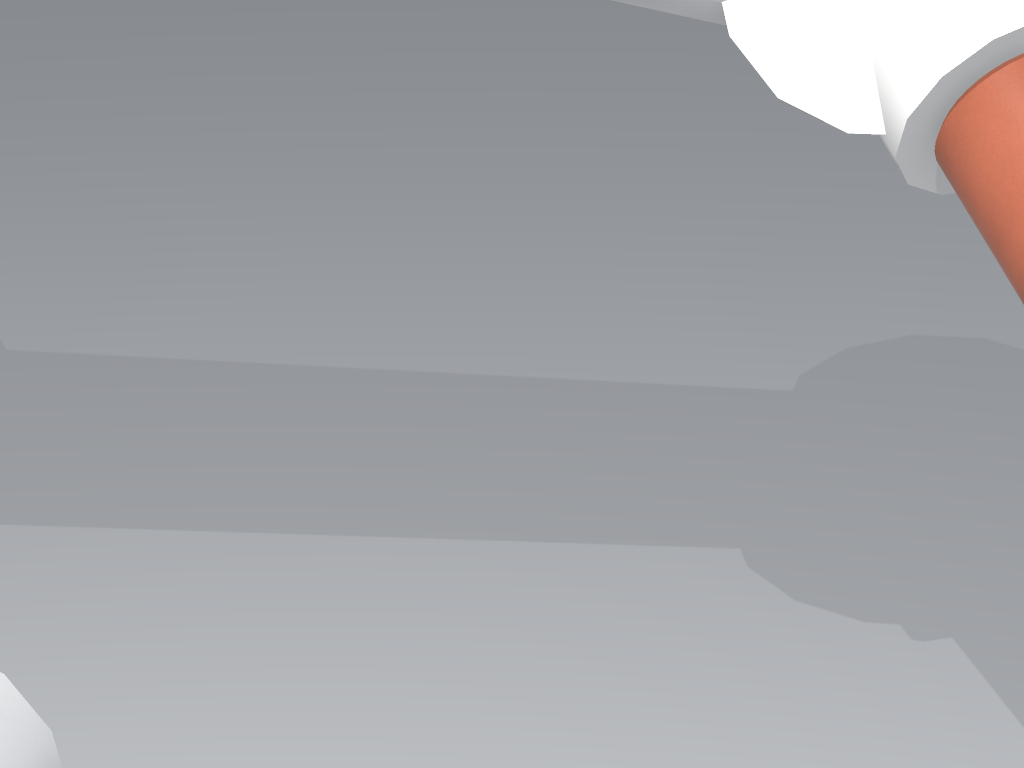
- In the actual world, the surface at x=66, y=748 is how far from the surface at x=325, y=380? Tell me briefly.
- Just about 0.52 m.
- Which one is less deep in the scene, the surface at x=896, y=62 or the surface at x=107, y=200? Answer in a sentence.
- The surface at x=896, y=62 is closer to the camera.
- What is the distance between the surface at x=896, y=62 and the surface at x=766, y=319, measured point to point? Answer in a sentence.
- The distance is about 1.00 m.
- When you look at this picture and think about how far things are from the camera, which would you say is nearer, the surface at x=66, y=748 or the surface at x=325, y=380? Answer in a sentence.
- Pretty sure it's the surface at x=66, y=748.
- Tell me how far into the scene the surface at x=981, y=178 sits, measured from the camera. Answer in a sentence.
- It's about 0.85 m away.
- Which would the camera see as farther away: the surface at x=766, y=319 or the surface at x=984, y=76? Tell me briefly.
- The surface at x=766, y=319.
